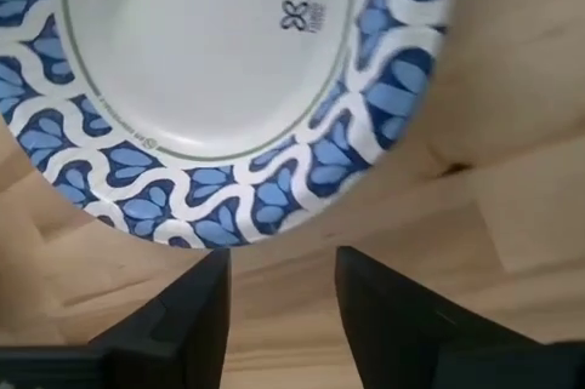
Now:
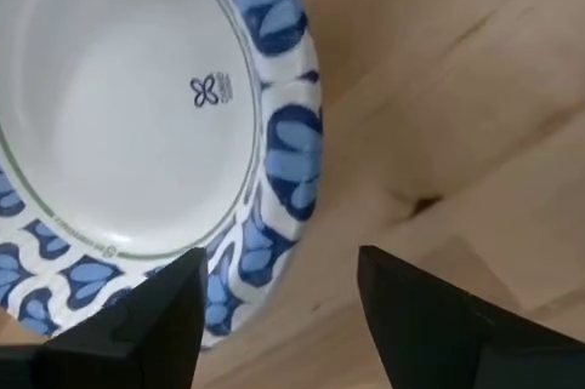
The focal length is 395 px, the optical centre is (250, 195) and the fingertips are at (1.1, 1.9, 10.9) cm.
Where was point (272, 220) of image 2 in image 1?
[360, 143]
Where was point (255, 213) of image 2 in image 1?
[336, 136]
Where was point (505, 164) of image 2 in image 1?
[535, 150]
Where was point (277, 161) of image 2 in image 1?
[384, 95]
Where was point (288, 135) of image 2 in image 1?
[403, 73]
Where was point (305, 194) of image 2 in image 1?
[397, 128]
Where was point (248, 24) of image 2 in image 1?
out of view
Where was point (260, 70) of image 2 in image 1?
[394, 10]
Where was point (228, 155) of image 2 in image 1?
[297, 83]
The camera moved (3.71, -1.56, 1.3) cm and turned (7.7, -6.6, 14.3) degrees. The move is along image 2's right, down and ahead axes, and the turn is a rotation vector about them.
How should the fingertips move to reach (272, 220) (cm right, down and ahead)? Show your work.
Same point in image 1: (360, 143)
Lens distortion: small
Without the rotation = (360, 143) rotated by (-7.7, 6.6, -14.3) degrees = (398, 163)
Shift in x = 398 - 272 = 126 px
Pixels from centre = 398 - 250 = 148 px
Depth = (focal length * move right - pixels from centre * move ahead) / shift = (395 * 3.71 - 148 * 1.3) / 126 = (1465.45 - 192.4) / 126 = 1273.05 / 126 = 10.1 cm
Right of the camera = (x - centre x) * depth / focal length = (272 - 250) * 10.1 / 395 = 0.6 cm
Down from the camera = (y - centre y) * depth / focal length = (220 - 195) * 10.1 / 395 = 0.6 cm
Offset = (right, down, depth) - fingertips = (0.6, 0.6, 10.1) - (1.1, 1.9, 10.9) = (-0.5, -1.3, -0.8) cm
Is that point where the fingertips would close? maybe
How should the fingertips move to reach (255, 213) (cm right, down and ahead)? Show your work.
Same point in image 1: (336, 136)
Lens distortion: small
Without the rotation = (336, 136) rotated by (-7.7, 6.6, -14.3) degrees = (372, 163)
Shift in x = 372 - 255 = 117 px
Pixels from centre = 372 - 250 = 122 px
Depth = (focal length * move right - pixels from centre * move ahead) / shift = (395 * 3.71 - 122 * 1.3) / 117 = (1465.45 - 158.6) / 117 = 1306.85 / 117 = 11.2 cm
Right of the camera = (x - centre x) * depth / focal length = (255 - 250) * 11.2 / 395 = 0.1 cm
Down from the camera = (y - centre y) * depth / focal length = (213 - 195) * 11.2 / 395 = 0.5 cm
Offset = (right, down, depth) - fingertips = (0.1, 0.5, 11.2) - (1.1, 1.9, 10.9) = (-1.0, -1.4, 0.3) cm
Is that point where the fingertips would close? maybe
